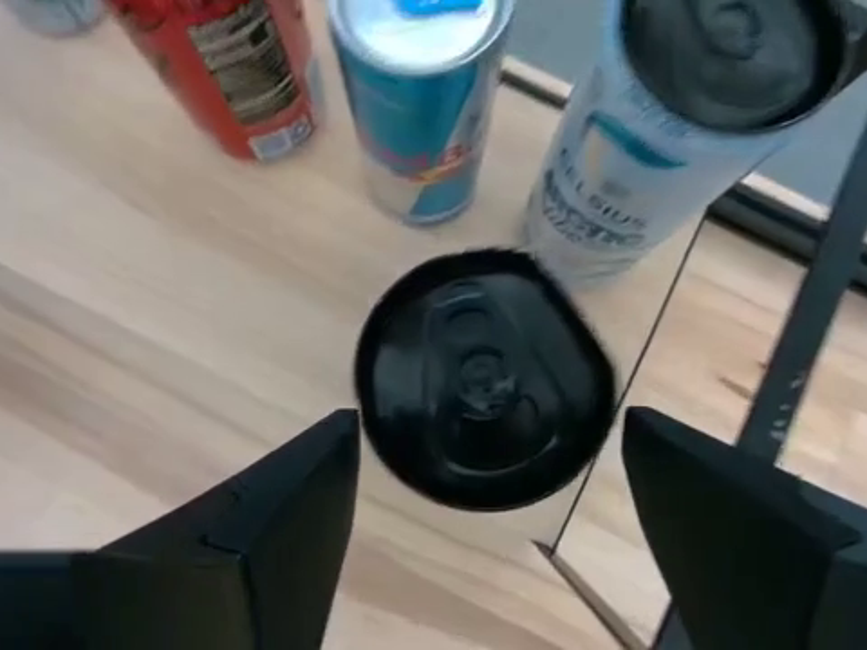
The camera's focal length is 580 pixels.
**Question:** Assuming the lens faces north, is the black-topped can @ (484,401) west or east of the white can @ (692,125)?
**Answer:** West

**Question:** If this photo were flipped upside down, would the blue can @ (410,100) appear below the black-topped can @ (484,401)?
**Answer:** Yes

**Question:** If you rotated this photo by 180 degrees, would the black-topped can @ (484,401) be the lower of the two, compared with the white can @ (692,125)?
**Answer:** No

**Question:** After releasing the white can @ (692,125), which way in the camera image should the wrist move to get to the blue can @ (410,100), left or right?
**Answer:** Left

